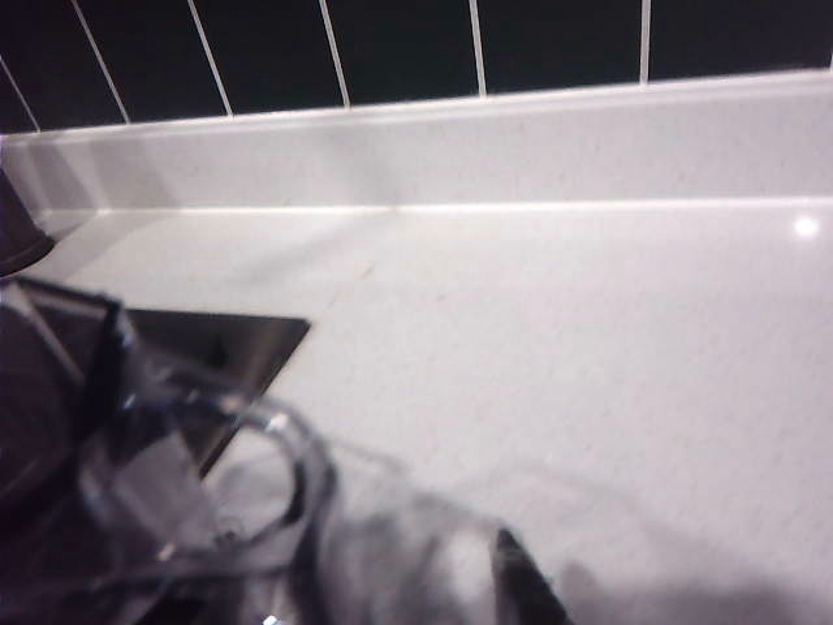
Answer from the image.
The forward distance from the fingertips along the approach axis to the mug located at x=195, y=483 is 74 mm.
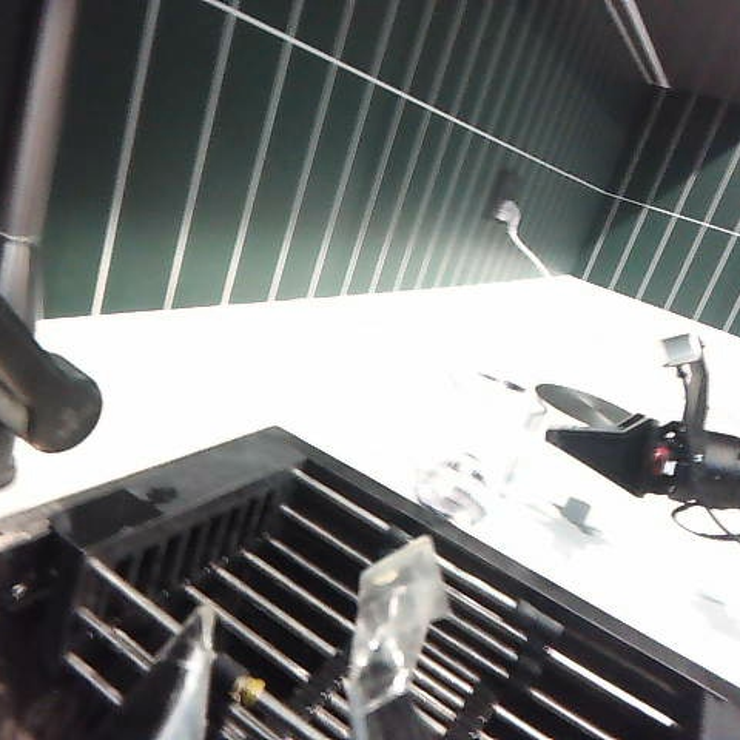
The forward distance from the fingertips along the approach axis to the ribbed drainer located at x=349, y=540 is 326 mm.
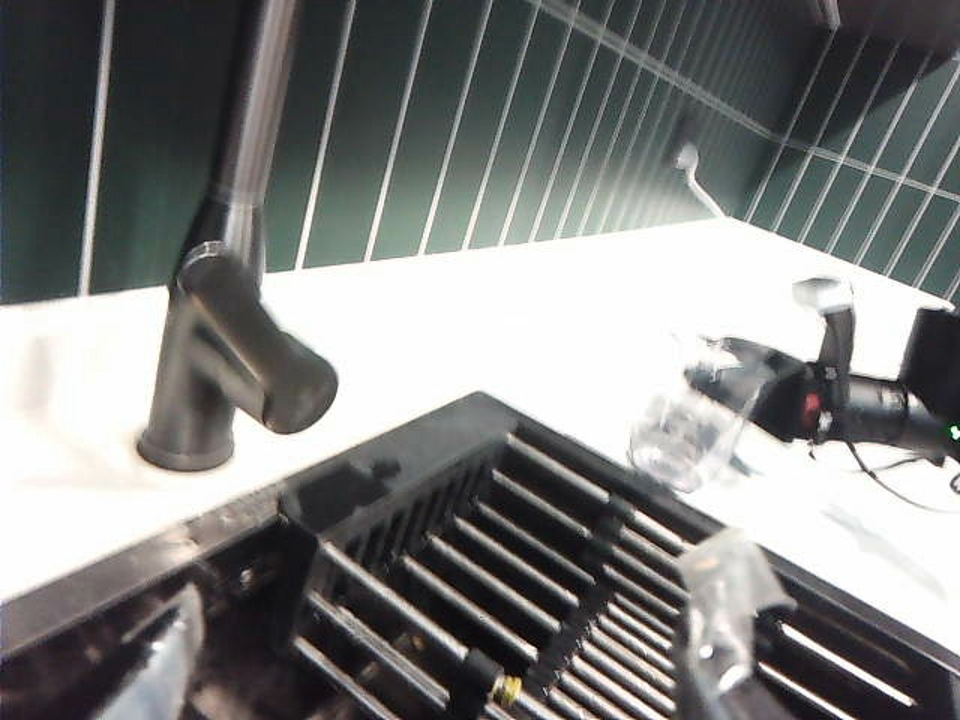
The forward distance from the fingertips along the approach axis to the mug located at x=687, y=432 is 344 mm.
